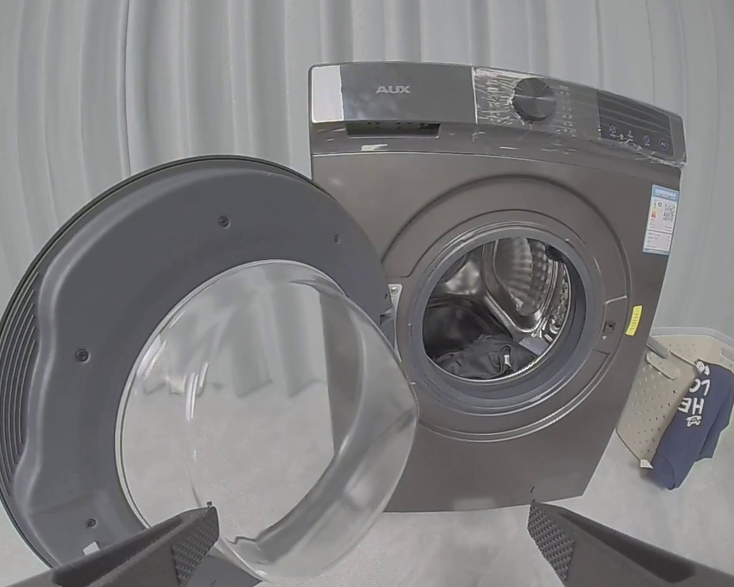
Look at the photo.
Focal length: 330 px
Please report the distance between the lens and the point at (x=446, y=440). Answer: 56.3cm
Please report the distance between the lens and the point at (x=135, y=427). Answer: 18.1cm
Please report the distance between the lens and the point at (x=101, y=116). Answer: 80.4cm
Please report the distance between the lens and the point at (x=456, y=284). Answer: 77.2cm
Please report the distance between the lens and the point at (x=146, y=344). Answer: 18.8cm
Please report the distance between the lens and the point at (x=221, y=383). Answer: 23.9cm
